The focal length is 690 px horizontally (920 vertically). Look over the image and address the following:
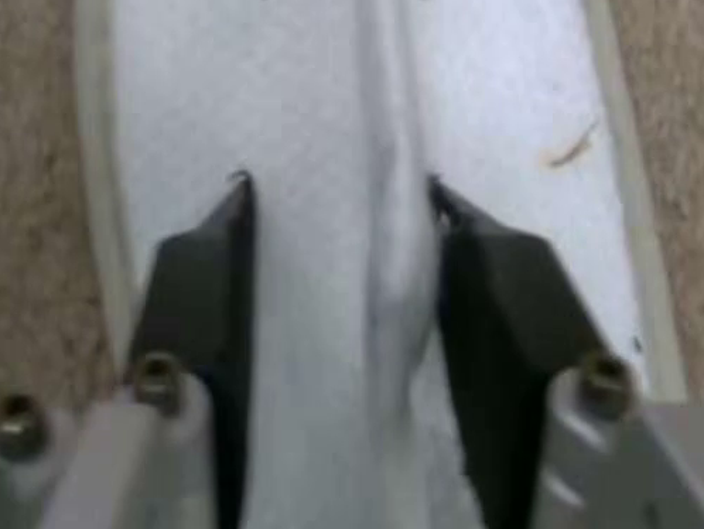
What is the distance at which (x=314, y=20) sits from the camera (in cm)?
14.6

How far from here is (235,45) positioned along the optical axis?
0.477 feet

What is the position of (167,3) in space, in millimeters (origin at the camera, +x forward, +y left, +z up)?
(146, 41, 43)

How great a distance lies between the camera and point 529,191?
0.15 metres

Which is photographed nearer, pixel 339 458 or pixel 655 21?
pixel 339 458

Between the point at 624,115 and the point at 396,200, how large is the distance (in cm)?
5.9

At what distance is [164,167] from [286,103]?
1.10 inches

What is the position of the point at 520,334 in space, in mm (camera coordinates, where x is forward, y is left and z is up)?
(90, -22, -7)

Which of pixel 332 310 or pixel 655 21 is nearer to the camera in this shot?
pixel 332 310

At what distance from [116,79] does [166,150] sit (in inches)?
0.66

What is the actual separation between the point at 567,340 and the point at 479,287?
1.6 cm

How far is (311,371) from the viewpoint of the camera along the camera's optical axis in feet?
0.44

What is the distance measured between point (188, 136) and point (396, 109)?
4.4cm

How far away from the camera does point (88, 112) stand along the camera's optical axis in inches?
5.58

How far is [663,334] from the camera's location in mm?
149

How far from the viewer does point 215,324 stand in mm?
90

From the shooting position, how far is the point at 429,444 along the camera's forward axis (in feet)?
0.44

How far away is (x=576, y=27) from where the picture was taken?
0.503 feet

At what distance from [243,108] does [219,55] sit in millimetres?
11

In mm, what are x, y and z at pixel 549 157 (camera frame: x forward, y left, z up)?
(148, -41, 17)

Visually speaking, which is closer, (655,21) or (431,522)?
(431,522)
